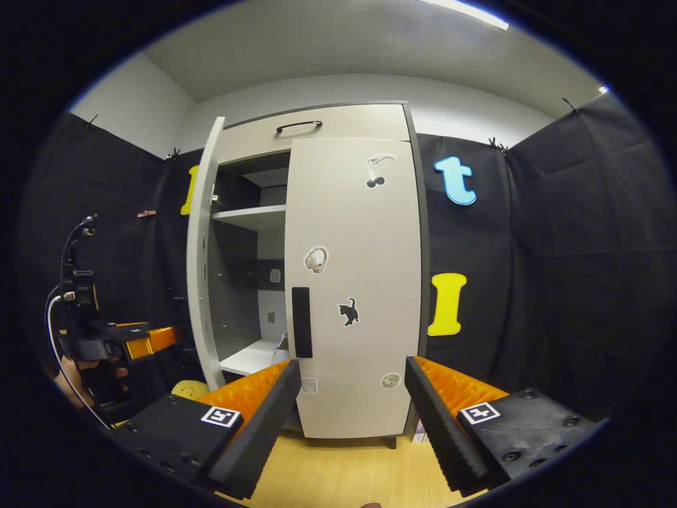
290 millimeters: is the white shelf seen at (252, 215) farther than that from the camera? yes
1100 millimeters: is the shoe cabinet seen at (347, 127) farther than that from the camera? no
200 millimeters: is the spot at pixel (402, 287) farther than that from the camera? yes
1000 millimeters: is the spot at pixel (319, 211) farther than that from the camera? no
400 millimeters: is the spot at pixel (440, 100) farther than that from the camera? yes
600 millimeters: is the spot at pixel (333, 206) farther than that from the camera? no
